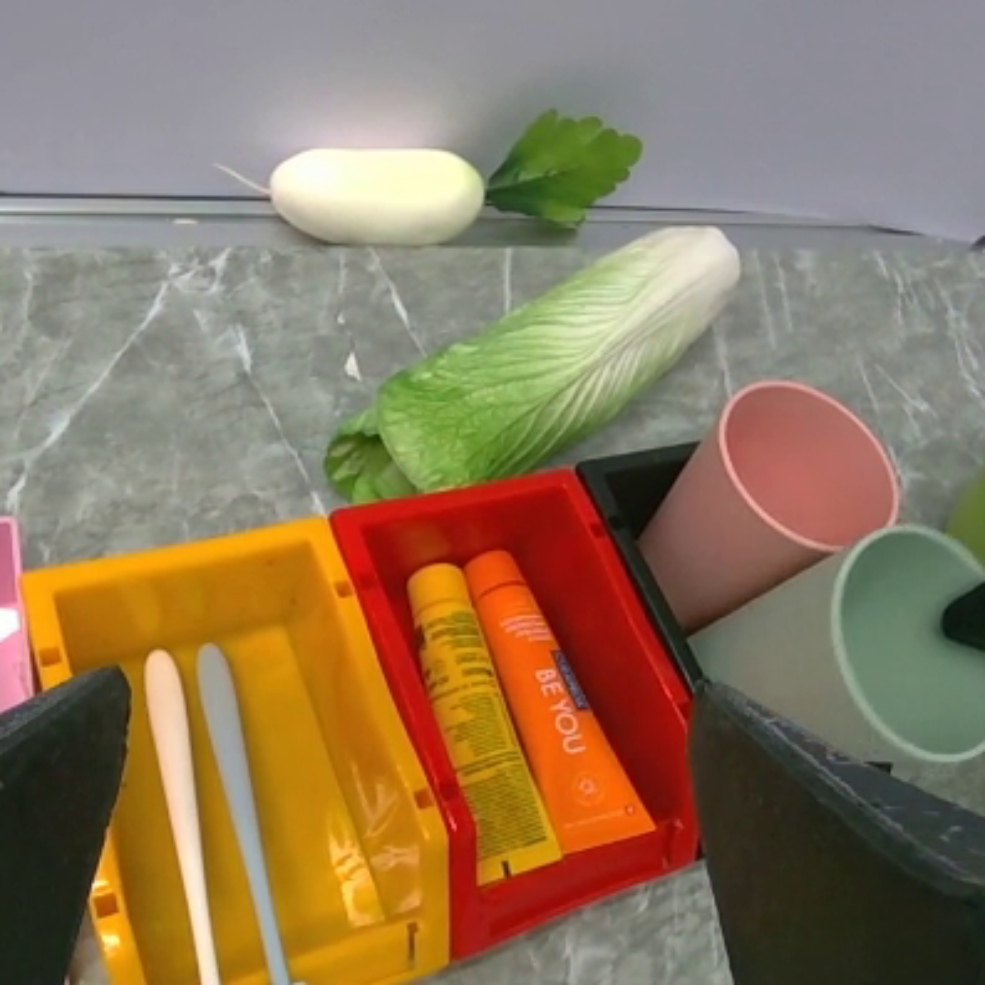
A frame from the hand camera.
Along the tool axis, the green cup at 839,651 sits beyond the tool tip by 12.2 centimetres.
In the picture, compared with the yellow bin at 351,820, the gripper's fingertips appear higher.
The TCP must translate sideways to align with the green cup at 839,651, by 14.6 centimetres to the right.
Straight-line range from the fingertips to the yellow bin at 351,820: 28.5 centimetres.
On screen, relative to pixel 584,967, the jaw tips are higher.
